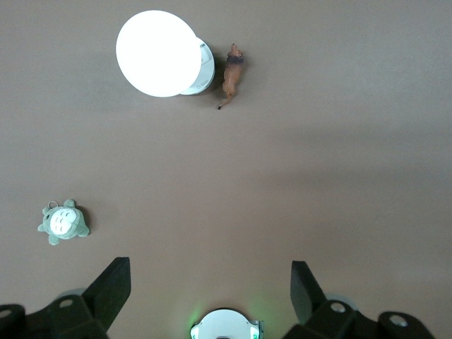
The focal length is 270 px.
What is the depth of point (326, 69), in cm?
58.8
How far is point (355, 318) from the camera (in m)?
0.10
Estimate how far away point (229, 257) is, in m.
0.71
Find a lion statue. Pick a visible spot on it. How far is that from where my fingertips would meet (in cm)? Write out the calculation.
Where the fingertips would meet: pixel (211, 276), depth ≈ 16.4 cm
Lion statue: pixel (231, 73), depth ≈ 53.6 cm
Ahead = object depth − fingertip depth = 53.6 − 16.4 = 37.2 cm
Right of the fingertips ≈ 1.6 cm
Down from the fingertips ≈ -25.7 cm
Distance = √(ahead² + right² + down²) = √(37.2² + 1.6² + (-25.7)²) = 45.2 cm
